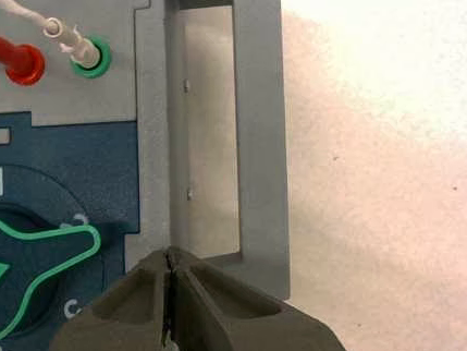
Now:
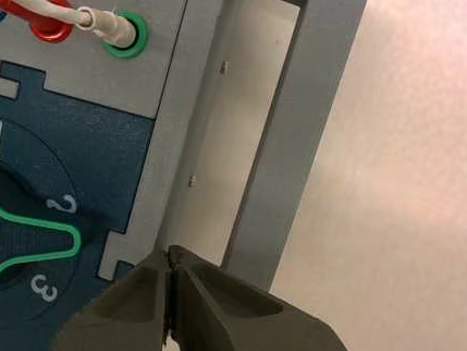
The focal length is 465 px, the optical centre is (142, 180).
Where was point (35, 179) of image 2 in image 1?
moved
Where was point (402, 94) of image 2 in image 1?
out of view
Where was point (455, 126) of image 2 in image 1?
out of view
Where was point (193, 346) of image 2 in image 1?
on the gripper
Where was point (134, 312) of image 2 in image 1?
on the gripper
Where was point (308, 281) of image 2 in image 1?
out of view
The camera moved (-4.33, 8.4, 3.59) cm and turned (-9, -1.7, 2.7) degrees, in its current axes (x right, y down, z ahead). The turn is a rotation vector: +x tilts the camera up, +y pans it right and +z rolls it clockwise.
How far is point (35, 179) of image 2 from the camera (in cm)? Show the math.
In image 1: it moved, so can't triangulate
Estimated depth ≈ 16.0 cm
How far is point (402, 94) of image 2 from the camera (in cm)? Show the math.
In image 1: out of view, so can't triangulate
Estimated depth ≈ 20.2 cm
